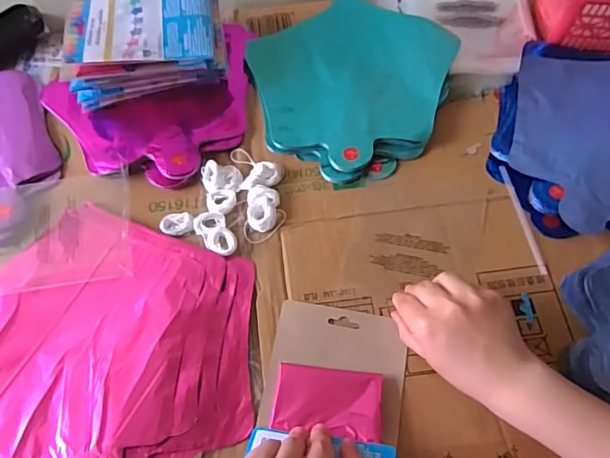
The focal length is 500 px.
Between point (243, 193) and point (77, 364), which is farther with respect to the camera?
point (243, 193)

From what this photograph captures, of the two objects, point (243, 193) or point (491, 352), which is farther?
point (243, 193)

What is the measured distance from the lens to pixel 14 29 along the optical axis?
65.8cm

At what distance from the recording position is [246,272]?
0.464 m

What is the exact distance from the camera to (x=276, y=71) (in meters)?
0.593

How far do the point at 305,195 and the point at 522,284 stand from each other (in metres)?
0.221

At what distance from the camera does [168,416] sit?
0.382 meters

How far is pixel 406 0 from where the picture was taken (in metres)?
0.662

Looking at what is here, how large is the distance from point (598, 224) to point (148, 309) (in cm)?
41.3

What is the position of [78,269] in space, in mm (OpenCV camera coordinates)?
(-213, 40, 458)

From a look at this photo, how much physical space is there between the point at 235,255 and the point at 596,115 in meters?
0.401

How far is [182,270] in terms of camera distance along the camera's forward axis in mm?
453

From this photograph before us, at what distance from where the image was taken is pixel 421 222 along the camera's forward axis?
1.605 feet

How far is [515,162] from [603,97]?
144 mm

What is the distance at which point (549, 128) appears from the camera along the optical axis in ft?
1.749

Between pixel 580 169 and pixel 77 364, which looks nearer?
pixel 77 364

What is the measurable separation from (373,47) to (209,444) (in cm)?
46.3

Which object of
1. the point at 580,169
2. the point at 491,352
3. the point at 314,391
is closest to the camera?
the point at 491,352

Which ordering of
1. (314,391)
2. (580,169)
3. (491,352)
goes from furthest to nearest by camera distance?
(580,169) → (314,391) → (491,352)

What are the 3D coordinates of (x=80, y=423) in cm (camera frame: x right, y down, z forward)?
(-18.2, 15.8, 37.8)

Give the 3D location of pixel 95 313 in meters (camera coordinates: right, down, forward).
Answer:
(-0.189, 0.077, 0.435)

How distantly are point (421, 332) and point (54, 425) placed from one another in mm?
303

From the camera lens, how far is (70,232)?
47.7 centimetres
